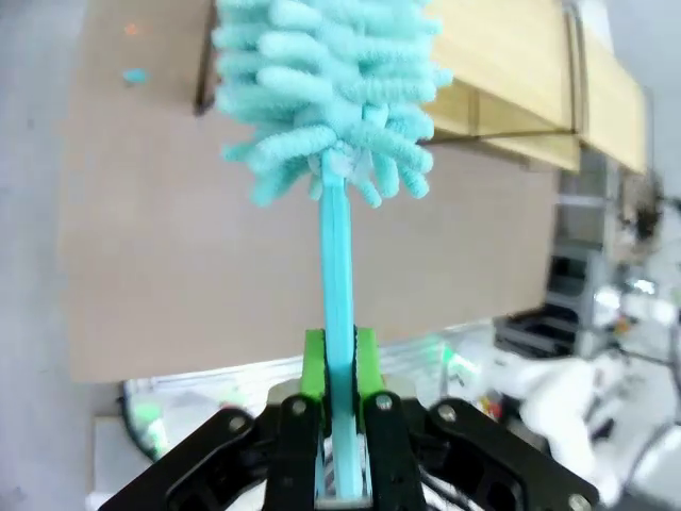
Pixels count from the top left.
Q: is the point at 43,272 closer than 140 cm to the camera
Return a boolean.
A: True
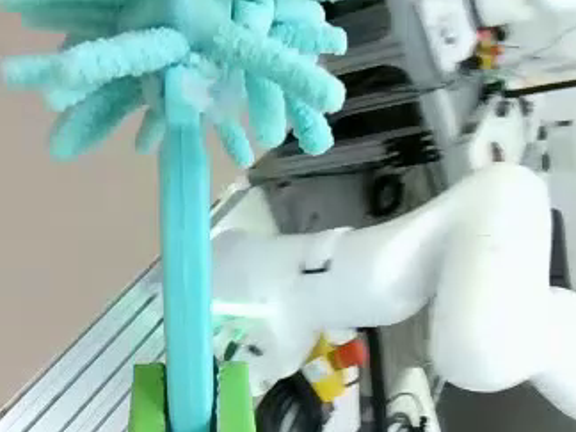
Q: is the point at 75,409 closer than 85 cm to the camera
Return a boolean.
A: True
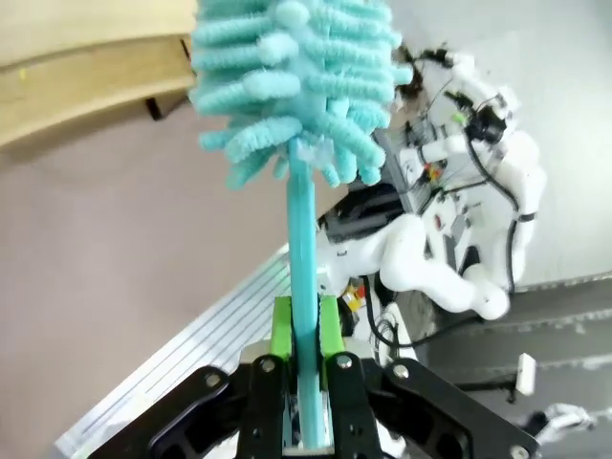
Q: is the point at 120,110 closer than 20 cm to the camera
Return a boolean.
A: False
